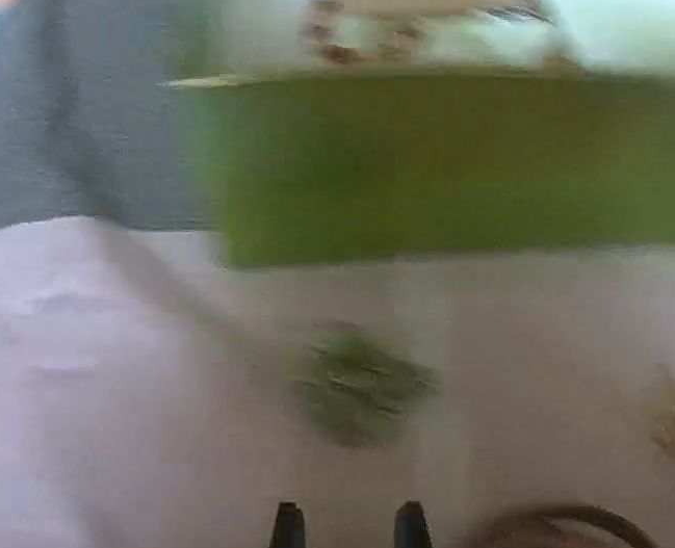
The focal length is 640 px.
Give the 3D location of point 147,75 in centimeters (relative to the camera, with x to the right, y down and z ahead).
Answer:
(-7.5, -8.0, 23.9)

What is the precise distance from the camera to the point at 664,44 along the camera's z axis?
0.256 meters

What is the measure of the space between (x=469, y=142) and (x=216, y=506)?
107 mm

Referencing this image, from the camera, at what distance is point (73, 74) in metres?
0.243

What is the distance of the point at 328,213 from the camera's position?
0.168 metres

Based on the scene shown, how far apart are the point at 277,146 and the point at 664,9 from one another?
0.797ft

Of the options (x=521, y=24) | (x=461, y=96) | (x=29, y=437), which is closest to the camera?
(x=461, y=96)

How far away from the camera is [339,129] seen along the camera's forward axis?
0.468 ft

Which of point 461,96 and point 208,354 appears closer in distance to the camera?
point 461,96

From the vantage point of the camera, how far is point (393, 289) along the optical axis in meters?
0.182

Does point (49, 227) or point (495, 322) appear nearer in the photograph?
point (495, 322)

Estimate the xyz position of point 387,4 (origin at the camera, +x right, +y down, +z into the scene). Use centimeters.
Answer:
(1.4, -7.8, 17.3)

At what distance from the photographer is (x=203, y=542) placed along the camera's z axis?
0.469ft

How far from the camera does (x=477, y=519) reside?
0.146 meters

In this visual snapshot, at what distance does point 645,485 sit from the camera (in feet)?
0.488

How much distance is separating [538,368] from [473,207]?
0.047 meters

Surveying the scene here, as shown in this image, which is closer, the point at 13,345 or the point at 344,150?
the point at 344,150

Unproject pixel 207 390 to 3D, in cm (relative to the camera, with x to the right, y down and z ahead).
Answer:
(-3.5, 3.0, 16.6)

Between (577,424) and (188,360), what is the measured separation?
107mm

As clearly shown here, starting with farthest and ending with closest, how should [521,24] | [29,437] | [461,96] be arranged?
[521,24], [29,437], [461,96]

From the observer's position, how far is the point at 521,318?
0.579ft

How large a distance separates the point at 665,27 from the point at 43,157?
27.8 centimetres

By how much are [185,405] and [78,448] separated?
0.032 metres
